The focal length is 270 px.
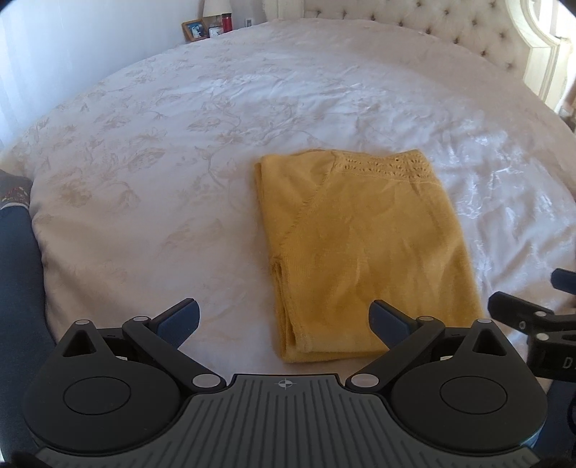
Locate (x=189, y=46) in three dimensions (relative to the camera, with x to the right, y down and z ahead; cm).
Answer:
(-37.5, -76.4, 79.7)

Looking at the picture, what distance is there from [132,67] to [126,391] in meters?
1.018

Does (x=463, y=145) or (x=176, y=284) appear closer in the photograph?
(x=176, y=284)

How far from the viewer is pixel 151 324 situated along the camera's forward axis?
0.302 feet

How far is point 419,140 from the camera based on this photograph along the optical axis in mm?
393

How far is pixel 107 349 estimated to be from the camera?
6.5 centimetres

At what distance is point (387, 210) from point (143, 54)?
177.7 centimetres

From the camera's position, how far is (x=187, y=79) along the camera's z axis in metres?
0.574

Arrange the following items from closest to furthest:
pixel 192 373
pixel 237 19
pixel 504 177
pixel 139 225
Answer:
pixel 192 373
pixel 139 225
pixel 504 177
pixel 237 19

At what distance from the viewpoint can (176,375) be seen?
62 millimetres

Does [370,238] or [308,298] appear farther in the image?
[370,238]

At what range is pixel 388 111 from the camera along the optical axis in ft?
1.502

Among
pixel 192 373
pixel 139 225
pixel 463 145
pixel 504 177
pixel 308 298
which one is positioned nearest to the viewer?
pixel 192 373

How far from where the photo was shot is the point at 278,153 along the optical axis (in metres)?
0.351

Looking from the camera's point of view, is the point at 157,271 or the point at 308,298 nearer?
the point at 308,298

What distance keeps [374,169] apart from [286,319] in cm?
19.6

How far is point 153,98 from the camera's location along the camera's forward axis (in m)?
0.508

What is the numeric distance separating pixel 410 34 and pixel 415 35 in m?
0.024

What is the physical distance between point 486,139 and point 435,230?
15.63 inches

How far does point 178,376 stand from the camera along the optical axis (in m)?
0.061

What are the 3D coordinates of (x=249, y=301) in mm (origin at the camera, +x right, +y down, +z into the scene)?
(-30, 51, 222)

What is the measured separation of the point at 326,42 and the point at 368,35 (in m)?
0.242

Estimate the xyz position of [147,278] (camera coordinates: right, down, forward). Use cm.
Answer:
(-13.1, 3.5, 23.0)
